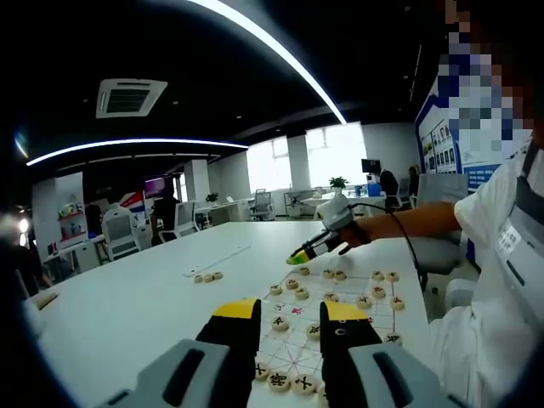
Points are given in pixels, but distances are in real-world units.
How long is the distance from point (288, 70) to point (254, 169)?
383.4cm

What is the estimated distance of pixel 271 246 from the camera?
666mm

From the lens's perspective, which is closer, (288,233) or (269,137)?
(288,233)

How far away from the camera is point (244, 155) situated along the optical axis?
583.4 cm

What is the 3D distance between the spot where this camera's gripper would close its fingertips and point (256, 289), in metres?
0.281

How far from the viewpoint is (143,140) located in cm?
272.8

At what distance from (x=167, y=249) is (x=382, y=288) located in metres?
0.897

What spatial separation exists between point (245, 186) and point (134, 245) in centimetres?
449.8

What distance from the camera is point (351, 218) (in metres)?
0.405

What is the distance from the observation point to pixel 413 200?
92.37 inches

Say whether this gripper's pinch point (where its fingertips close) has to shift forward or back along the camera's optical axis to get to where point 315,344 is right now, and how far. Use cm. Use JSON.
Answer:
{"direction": "forward", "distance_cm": 7.9}

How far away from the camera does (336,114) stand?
3.402m

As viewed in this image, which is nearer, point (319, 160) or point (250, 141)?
point (319, 160)

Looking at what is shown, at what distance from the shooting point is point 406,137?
136.78 inches

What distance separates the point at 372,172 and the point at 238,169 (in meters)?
4.380

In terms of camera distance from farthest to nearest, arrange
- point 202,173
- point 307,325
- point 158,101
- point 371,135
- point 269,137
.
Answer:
point 202,173 > point 269,137 > point 371,135 > point 158,101 > point 307,325

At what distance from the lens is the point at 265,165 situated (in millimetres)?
5552

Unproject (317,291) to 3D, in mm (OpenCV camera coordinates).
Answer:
(66, 145, 344)

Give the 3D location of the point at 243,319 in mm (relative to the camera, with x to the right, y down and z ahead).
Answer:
(-22, 52, 82)

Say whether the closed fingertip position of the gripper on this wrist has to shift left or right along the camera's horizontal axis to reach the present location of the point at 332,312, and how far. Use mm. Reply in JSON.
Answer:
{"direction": "right", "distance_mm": 29}

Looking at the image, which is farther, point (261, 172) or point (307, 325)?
point (261, 172)

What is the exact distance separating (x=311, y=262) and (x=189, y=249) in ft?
1.837

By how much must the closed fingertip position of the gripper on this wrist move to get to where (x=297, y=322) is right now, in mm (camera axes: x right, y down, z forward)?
(22, 116, 134)

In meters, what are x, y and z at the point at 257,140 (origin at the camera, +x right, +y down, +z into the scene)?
(-0.924, -2.604, 5.462)

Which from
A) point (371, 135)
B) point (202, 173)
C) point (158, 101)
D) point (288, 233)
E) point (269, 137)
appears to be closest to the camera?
point (288, 233)

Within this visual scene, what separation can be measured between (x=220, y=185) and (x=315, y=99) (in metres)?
4.684

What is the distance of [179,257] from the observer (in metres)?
0.628
